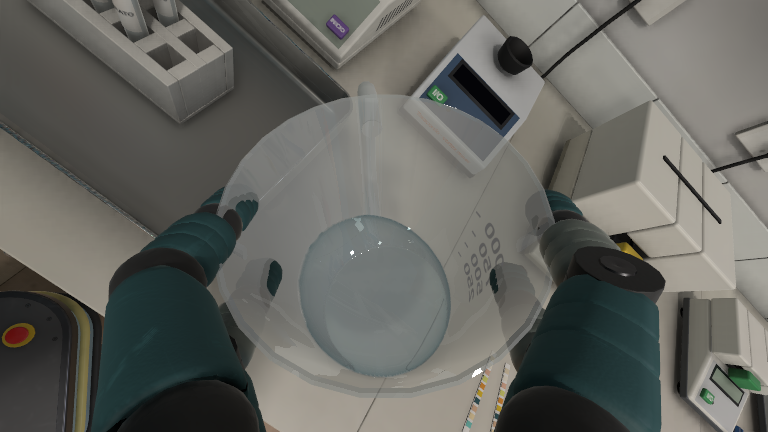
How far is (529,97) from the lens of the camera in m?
0.361

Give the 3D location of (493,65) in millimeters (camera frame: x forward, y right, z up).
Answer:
(347, 130, 178)

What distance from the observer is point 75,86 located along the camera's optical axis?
0.222 m

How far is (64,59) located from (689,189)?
0.635 meters

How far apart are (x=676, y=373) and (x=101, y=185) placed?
2.469ft

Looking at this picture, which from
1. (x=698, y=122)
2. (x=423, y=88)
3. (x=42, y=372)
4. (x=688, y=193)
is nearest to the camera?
(x=423, y=88)

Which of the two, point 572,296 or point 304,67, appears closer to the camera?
point 572,296

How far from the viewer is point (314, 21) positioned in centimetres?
30.3

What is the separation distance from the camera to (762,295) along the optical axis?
2.000 feet

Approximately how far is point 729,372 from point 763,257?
0.284 m

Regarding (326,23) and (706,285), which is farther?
(706,285)

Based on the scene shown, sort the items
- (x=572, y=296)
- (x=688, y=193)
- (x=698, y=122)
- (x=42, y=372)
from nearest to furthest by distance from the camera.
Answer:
(x=572, y=296)
(x=688, y=193)
(x=698, y=122)
(x=42, y=372)

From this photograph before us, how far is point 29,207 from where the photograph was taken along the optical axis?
0.642 feet

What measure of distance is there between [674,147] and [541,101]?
196mm

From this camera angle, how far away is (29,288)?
80.9 centimetres

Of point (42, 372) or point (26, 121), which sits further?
point (42, 372)

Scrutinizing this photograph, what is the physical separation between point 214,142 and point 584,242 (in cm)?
27.6

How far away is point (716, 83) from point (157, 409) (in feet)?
2.205

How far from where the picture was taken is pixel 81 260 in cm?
20.0

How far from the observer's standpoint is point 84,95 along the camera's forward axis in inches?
8.78

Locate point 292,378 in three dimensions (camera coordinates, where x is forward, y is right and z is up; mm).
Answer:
(234, -73, -130)

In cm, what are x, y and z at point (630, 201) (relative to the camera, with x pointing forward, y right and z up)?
(32.6, 27.5, 1.6)

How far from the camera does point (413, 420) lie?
10.44 inches
